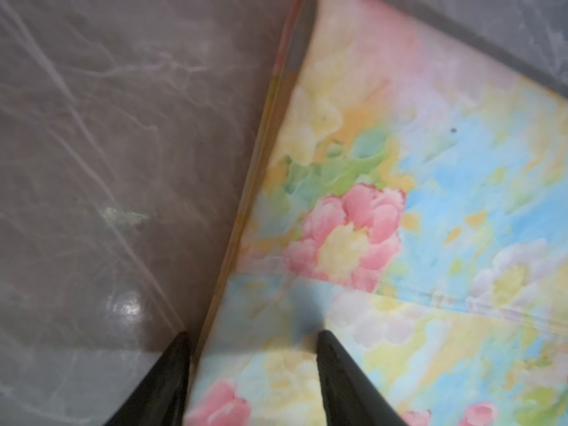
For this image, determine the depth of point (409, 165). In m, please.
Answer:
0.083
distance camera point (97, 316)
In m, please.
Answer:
0.080
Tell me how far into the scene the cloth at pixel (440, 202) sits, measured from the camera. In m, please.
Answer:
0.092
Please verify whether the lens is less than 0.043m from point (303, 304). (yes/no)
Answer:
no
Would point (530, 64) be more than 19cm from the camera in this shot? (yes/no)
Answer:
no
